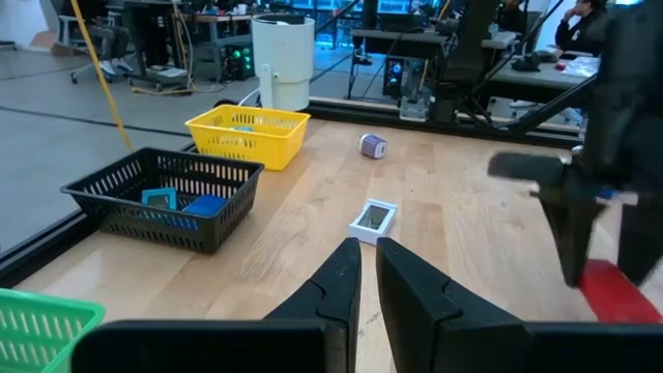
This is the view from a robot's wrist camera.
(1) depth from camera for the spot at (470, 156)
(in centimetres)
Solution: 55.9 centimetres
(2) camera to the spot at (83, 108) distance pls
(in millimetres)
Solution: 3243 millimetres
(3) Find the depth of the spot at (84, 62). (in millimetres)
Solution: 4388 millimetres
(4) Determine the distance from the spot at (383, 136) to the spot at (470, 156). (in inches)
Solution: 6.2 inches
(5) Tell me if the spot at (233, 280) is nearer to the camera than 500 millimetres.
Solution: yep
